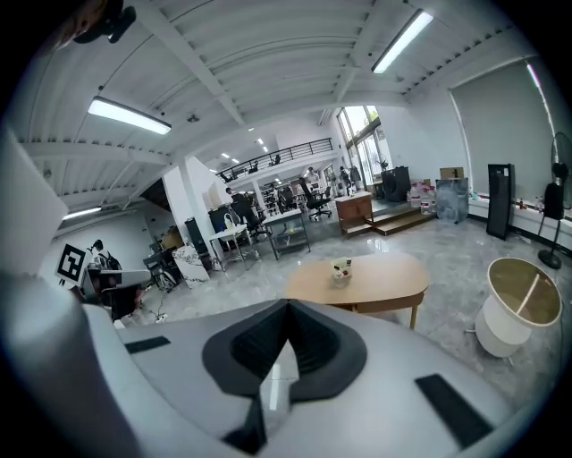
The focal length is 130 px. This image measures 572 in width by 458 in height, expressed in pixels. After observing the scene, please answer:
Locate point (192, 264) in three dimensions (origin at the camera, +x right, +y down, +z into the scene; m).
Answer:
(-1.906, 0.648, 2.305)

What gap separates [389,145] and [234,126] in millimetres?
4360

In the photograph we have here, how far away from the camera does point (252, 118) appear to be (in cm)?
207.0

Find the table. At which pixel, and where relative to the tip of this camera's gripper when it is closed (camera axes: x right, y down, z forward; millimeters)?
[374, 283], offset (546, 269, 624)

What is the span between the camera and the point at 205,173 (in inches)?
166.80

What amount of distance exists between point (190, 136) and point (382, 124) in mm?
5204

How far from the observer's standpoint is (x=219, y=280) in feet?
7.657

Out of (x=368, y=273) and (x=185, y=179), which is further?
(x=185, y=179)

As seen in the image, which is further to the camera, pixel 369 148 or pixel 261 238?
pixel 369 148

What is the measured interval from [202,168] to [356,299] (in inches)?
220.37

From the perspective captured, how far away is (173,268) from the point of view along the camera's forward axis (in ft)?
8.802

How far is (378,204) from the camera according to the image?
3.164 meters

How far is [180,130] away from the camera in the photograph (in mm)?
1685

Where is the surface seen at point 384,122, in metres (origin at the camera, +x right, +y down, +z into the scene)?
(2.927, -3.318, 2.919)

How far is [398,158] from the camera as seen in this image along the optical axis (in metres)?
3.060

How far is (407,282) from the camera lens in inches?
24.64

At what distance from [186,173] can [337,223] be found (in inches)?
133.54

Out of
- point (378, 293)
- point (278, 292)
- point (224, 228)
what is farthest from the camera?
point (224, 228)
